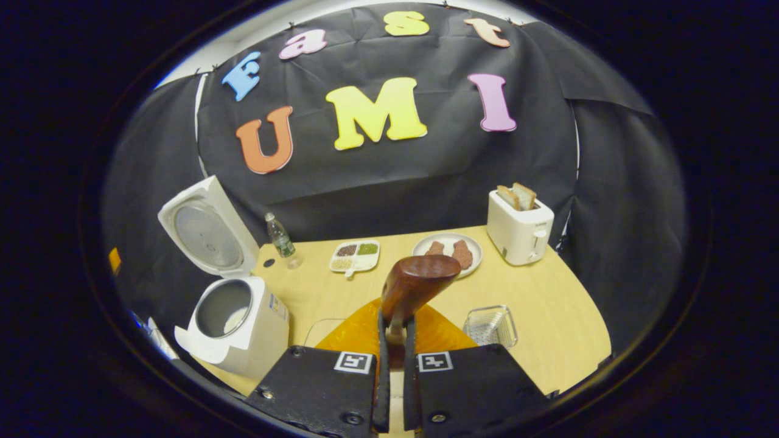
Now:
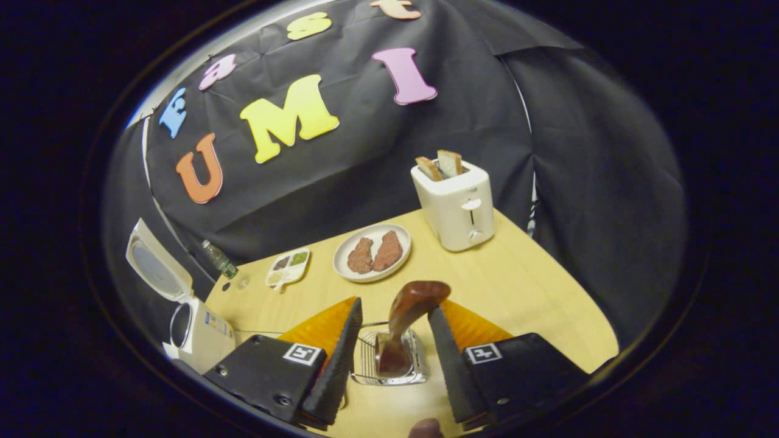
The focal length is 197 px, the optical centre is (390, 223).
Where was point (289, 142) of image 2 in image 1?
[375, 138]
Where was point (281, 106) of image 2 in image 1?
[373, 99]
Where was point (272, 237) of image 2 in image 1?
[329, 223]
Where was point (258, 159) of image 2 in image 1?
[337, 145]
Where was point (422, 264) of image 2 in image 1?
[487, 271]
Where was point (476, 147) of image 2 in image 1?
[532, 181]
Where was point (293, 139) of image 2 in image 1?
[379, 135]
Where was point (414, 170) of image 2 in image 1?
[492, 194]
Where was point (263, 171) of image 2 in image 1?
[337, 157]
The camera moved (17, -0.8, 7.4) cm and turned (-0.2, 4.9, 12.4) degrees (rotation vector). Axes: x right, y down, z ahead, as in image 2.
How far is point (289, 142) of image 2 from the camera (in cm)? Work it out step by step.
Same point in image 1: (375, 138)
Lens distortion: too large to triangulate
Depth by eye ~ 56.9 cm
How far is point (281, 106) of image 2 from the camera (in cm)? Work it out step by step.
Same point in image 1: (373, 99)
Lens distortion: too large to triangulate
Depth by eye ~ 50.1 cm
